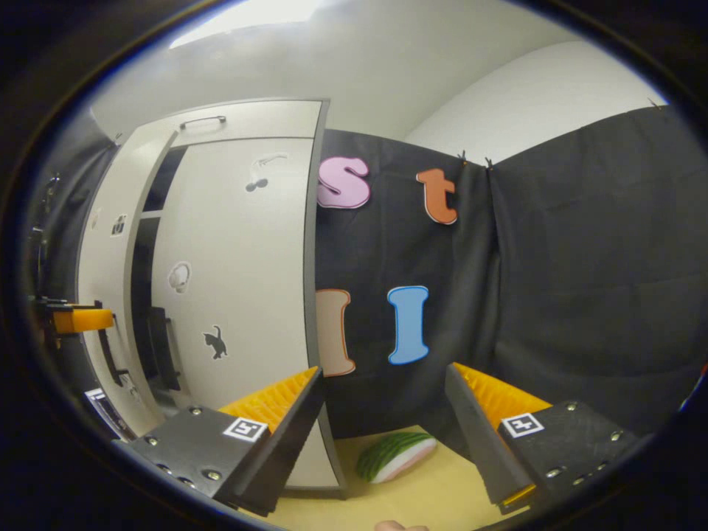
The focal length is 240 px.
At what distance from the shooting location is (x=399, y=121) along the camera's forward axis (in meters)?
1.936

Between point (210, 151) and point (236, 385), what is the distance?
1.448 feet

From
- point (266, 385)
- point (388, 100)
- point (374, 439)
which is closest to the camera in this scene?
point (266, 385)

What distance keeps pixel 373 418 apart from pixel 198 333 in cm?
77.5

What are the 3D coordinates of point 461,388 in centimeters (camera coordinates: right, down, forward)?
(5.9, 7.9, 10.7)

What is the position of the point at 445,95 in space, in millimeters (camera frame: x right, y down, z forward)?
(723, -1700, 1435)

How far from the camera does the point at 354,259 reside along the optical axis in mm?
749

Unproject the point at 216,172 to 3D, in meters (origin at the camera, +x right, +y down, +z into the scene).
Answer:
(-0.237, -0.175, 0.323)

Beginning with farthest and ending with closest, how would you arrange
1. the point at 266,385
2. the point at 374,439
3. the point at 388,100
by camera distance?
the point at 388,100 > the point at 374,439 > the point at 266,385

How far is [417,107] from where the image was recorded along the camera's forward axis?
1679mm

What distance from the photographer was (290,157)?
357mm

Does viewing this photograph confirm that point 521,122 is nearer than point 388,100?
Yes

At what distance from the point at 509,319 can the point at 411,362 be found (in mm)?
453

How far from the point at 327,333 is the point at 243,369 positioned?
0.439 m

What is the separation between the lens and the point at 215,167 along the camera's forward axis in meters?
0.324

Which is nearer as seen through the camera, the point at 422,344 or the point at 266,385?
the point at 266,385

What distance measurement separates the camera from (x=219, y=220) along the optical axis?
1.027ft

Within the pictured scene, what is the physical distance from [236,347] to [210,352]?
0.045m

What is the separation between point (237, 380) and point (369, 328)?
516 millimetres

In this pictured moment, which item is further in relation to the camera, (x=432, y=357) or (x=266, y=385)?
(x=432, y=357)

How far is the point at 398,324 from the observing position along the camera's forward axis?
0.760m

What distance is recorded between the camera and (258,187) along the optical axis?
33.5 cm

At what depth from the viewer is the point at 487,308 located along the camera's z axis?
823mm
